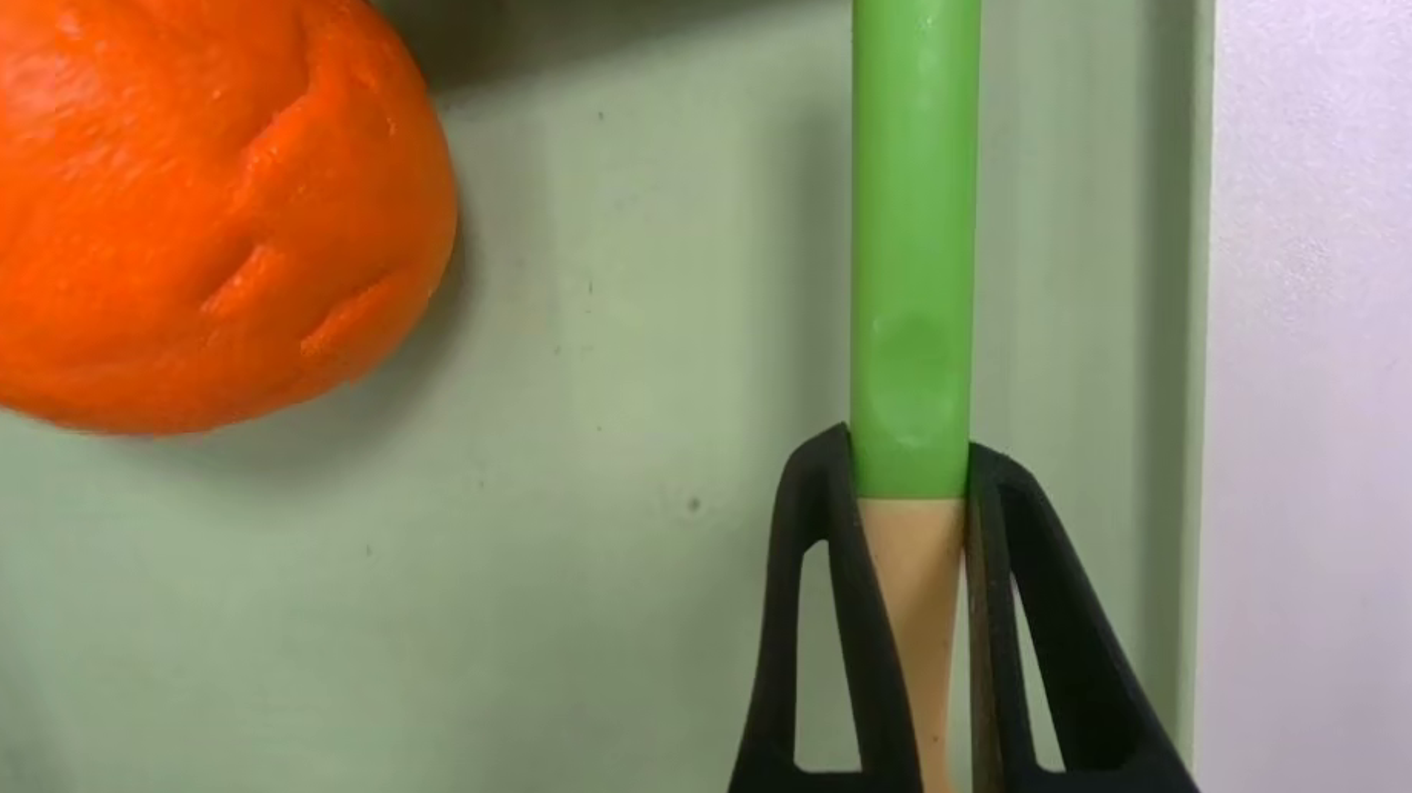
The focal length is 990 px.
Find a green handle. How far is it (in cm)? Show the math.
Position in the image: (912, 46)
Edge pixels: (853, 219), (973, 220)
Apparent size = √((973 - 853)² + (220 - 219)²) = 120 px
Physical size ≈ 1.3 cm
Distance from the camera = focal length × physical size / apparent size = 990 × 1.3 / 120 = 10.7 cm
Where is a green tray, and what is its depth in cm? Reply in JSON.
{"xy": [306, 664], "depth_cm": 19.7}
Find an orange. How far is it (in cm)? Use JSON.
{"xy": [161, 207], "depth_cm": 10.8}
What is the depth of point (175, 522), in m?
0.193
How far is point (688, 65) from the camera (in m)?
0.162
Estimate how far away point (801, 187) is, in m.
0.165
